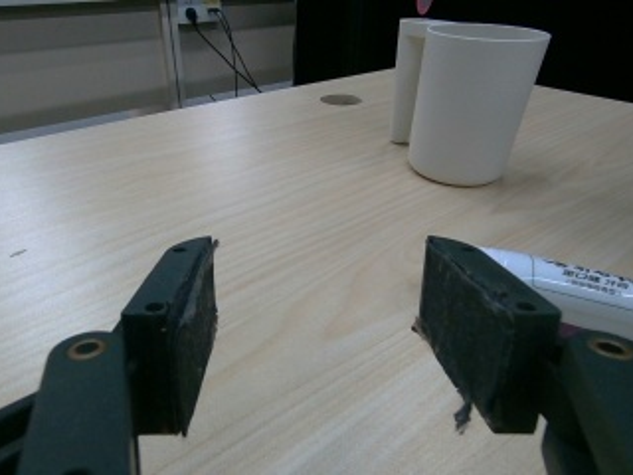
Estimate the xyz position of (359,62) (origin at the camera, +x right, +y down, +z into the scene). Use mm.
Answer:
(135, -563, 1391)

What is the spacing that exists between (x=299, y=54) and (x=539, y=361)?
1564 millimetres

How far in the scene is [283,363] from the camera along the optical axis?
0.171 meters

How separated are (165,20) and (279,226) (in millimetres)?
1500

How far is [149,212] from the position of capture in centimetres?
26.6

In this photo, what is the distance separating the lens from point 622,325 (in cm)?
17.0

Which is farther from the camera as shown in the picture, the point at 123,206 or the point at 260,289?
the point at 123,206

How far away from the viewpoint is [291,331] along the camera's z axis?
186mm

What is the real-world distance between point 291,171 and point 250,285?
0.141 m

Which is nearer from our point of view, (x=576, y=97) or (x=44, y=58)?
(x=576, y=97)

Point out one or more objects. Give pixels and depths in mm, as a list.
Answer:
- tube (596, 291): 170 mm
- cup (473, 97): 274 mm

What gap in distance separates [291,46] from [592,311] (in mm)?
1831

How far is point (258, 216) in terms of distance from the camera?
26.7cm

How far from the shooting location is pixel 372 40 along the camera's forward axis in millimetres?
1366

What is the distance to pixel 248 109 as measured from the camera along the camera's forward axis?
460mm

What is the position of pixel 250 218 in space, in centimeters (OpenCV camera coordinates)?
(-4.1, -1.2, 26.5)

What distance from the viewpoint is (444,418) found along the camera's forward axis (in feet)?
0.507

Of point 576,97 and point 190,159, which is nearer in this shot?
point 190,159
